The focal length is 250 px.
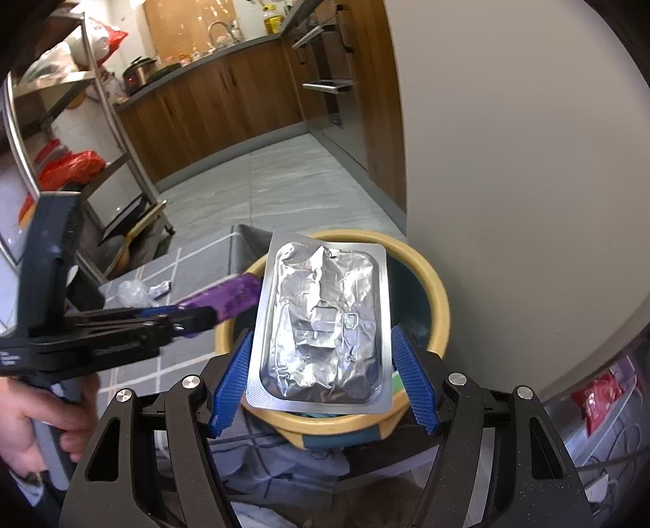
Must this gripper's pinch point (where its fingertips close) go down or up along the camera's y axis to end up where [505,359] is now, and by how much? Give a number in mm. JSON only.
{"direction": "down", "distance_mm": 59}

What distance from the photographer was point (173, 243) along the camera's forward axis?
37.94 inches

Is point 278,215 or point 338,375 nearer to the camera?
point 338,375

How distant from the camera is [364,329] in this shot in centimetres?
11.5

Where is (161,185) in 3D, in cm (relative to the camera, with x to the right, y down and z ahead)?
(-123.3, -61.8, 149.7)

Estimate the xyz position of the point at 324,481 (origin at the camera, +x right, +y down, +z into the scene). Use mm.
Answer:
(-3, 372, 316)

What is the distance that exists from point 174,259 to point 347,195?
651 millimetres

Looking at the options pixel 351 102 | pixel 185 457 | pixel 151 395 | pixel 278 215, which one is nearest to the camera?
pixel 185 457

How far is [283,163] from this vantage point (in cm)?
126.8

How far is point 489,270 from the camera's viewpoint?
199 millimetres

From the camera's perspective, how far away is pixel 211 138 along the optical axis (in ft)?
4.653

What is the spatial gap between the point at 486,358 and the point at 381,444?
0.255 meters

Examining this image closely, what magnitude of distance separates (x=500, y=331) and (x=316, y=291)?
206 millimetres

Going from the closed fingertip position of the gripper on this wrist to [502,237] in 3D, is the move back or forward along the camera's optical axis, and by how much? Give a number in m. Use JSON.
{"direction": "forward", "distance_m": 0.040}

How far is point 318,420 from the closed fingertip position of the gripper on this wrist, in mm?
105

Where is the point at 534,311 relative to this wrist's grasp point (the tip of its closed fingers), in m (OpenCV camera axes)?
(0.168, -0.001, 0.018)

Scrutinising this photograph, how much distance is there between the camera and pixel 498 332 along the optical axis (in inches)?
8.07

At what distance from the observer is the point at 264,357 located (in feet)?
0.349

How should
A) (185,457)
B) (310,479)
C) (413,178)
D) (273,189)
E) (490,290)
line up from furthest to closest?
(273,189) → (310,479) → (413,178) → (490,290) → (185,457)

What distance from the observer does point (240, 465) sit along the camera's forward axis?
22.1cm

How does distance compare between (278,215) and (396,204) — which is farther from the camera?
(278,215)

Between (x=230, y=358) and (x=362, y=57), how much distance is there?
0.645m

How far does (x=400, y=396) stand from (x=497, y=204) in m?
0.177

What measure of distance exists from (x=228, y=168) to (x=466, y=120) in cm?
157.6

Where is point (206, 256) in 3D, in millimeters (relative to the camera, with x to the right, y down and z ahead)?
(-223, -22, 430)

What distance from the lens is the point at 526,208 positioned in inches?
5.18

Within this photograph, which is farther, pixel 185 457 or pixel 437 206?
pixel 437 206
